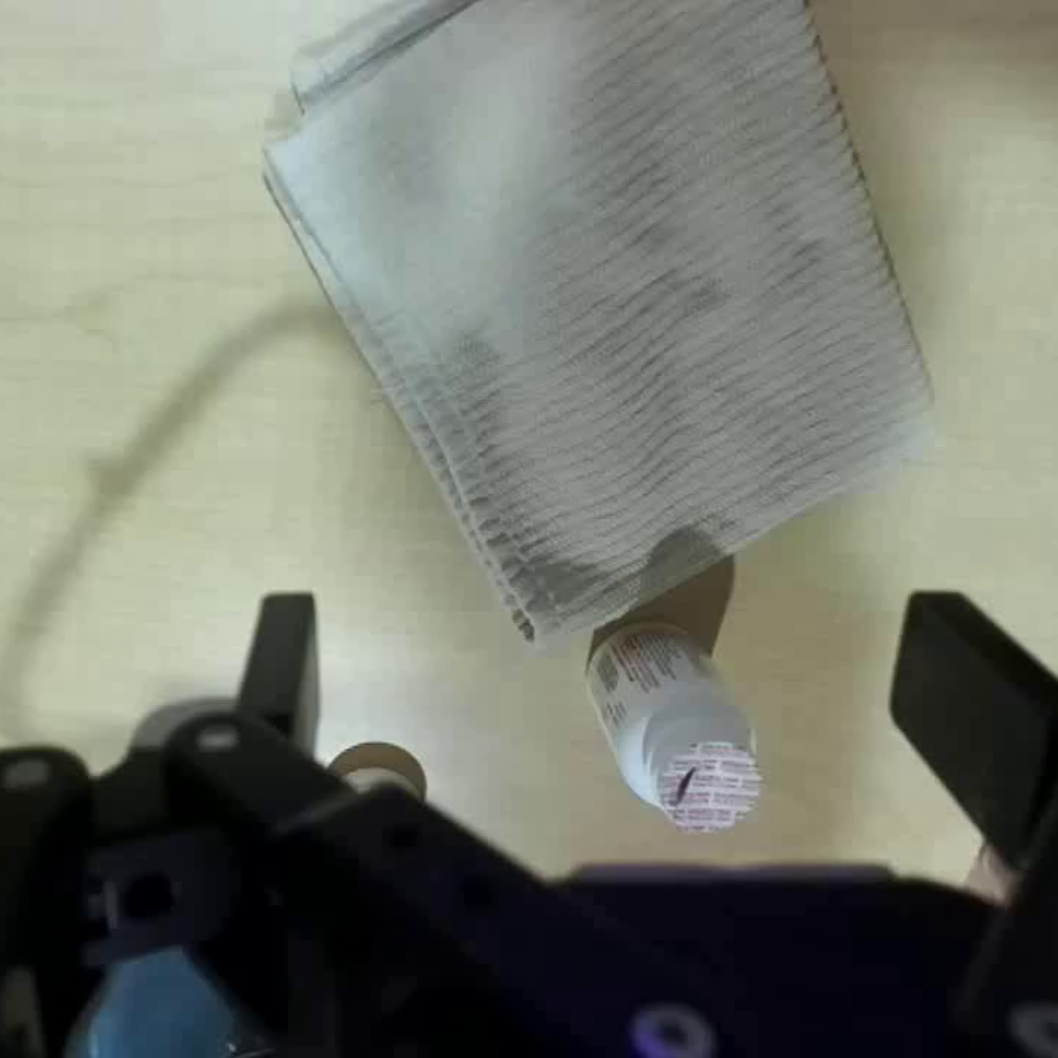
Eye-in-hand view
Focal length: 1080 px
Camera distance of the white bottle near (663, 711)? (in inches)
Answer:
Somewhere near 15.0 inches.
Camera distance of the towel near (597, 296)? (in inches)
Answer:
Somewhere near 15.1 inches.
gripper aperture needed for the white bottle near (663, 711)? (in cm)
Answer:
Close to 4.9 centimeters.
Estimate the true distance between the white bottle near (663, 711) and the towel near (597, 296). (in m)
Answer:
I'd say 0.150 meters.
